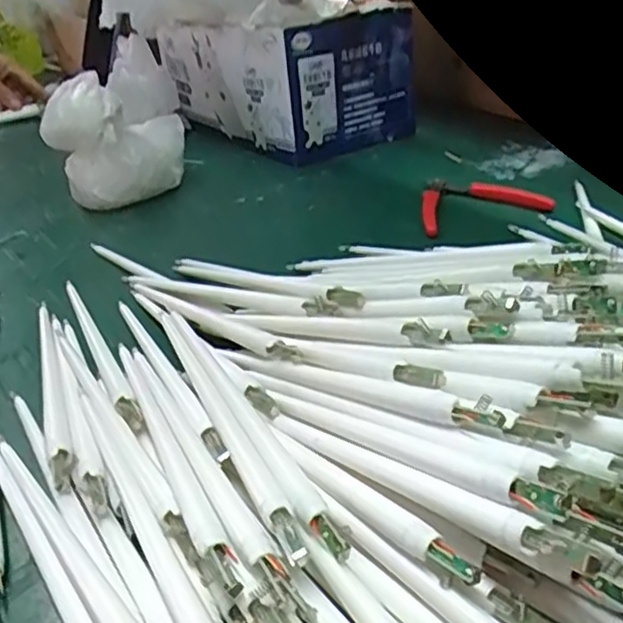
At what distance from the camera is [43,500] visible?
30.1 centimetres

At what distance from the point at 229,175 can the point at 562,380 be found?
20.57 inches

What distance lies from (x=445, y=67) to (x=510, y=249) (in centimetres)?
53.7

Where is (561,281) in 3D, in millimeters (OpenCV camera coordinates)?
(118, -14, 326)

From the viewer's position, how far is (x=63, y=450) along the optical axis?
314 mm

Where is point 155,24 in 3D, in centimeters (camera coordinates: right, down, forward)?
(-18.9, -34.8, 85.4)

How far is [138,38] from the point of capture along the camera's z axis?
0.838 m

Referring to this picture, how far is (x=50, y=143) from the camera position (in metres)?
0.637

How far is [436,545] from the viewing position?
22.7 centimetres

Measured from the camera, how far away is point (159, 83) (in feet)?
2.663

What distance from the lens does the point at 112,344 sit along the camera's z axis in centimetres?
41.2

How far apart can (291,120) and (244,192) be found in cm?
9.8

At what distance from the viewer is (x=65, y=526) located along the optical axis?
0.286 metres

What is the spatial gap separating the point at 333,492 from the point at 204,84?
0.644 meters

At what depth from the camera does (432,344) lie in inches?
11.45

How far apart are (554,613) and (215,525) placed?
0.385 feet

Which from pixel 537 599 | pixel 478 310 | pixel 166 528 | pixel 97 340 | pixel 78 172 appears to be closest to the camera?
pixel 537 599

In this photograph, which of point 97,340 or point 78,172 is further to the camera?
point 78,172

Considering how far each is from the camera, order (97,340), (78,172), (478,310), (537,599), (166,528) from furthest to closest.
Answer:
(78,172) > (97,340) > (478,310) > (166,528) > (537,599)

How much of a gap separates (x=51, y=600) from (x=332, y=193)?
0.463 m

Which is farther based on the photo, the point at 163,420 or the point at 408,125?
the point at 408,125

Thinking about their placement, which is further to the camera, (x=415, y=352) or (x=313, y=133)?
(x=313, y=133)

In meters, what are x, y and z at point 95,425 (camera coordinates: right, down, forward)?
(-0.102, 0.054, 0.327)
